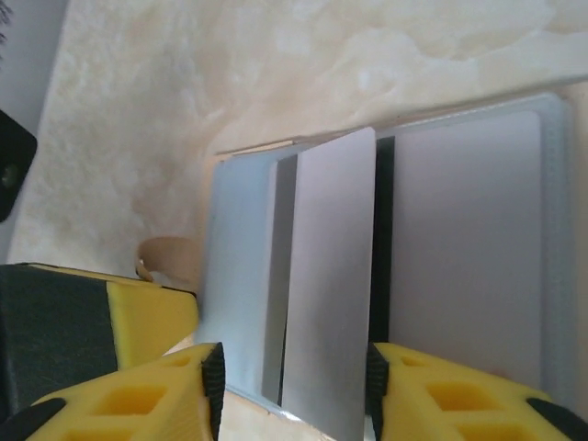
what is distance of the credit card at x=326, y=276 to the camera It's roughly 10.9 centimetres from the lens.
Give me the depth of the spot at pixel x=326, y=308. Approximately 10.7 centimetres.
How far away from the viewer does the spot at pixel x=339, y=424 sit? It's 9.8 centimetres away.
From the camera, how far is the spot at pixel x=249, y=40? Around 17.9 centimetres.
